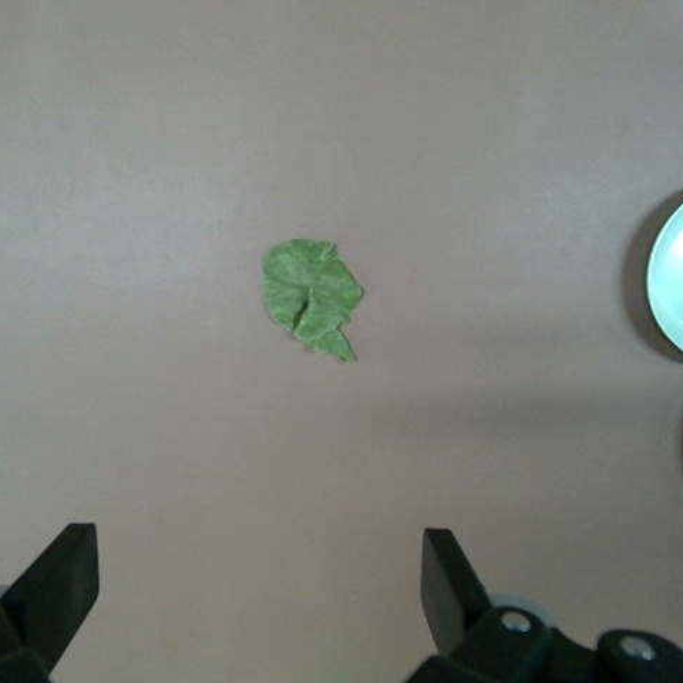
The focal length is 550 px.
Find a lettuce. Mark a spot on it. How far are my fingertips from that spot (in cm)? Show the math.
Where the fingertips would meet: pixel (261, 556), depth ≈ 16.4 cm
Lettuce: pixel (313, 298), depth ≈ 60.2 cm
Ahead = object depth - fingertip depth = 60.2 - 16.4 = 43.8 cm
Right of the fingertips ≈ 2.9 cm
Down from the fingertips ≈ -11.6 cm
Total distance = √(ahead² + right² + down²) = √(43.8² + 2.9² + (-11.6)²) = 45.4 cm
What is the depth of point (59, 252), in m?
0.613
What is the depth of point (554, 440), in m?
0.621
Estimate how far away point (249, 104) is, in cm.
58.4
